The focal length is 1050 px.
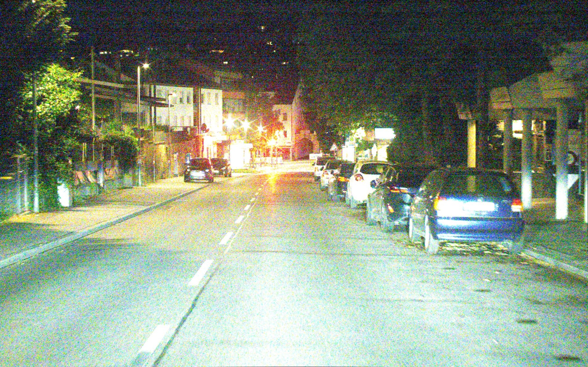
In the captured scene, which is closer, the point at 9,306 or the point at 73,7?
the point at 9,306

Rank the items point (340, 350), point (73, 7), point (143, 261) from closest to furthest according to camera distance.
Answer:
point (340, 350) < point (143, 261) < point (73, 7)

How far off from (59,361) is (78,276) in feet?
19.8

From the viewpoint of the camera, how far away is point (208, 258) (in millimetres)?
15882

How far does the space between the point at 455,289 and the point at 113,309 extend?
4.05m

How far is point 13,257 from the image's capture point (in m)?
15.6

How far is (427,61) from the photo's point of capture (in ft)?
109

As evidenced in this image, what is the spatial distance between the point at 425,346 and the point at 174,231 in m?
13.9

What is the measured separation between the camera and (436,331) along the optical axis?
9.29 metres

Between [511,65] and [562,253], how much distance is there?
14969 mm

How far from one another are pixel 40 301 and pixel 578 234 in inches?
443

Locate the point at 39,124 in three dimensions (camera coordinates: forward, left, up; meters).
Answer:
(28.50, 6.85, 1.49)

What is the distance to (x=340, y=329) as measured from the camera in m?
9.32

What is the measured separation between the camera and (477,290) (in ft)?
40.2

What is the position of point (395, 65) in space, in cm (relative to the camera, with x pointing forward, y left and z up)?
(3665, -363, 397)

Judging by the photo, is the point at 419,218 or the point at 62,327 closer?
the point at 62,327

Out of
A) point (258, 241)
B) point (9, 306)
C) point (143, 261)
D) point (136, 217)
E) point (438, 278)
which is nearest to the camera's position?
point (9, 306)

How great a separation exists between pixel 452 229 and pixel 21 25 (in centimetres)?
963

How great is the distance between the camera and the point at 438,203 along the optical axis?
16.9 m

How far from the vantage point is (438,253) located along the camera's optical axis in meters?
16.8

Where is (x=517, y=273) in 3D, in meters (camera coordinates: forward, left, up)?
(14.18, -3.05, -1.26)

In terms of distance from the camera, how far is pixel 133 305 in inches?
422

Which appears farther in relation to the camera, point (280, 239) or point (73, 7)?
point (73, 7)
